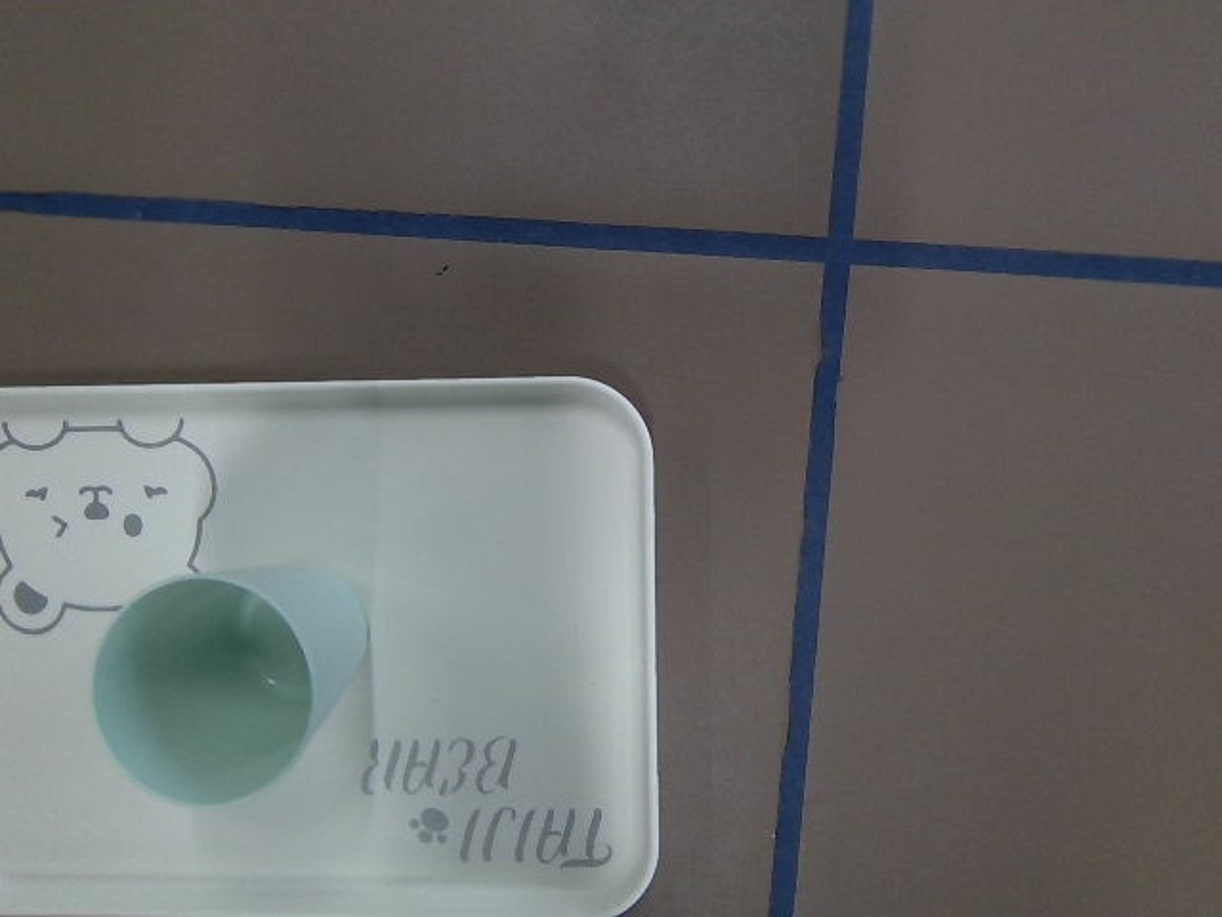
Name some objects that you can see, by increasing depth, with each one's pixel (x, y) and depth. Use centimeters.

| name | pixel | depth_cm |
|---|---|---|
| light green cup | [207, 688] | 33.8 |
| blue tape | [846, 165] | 35.2 |
| blue tape | [865, 253] | 35.3 |
| blue tape | [75, 205] | 36.6 |
| white tray | [493, 751] | 36.7 |

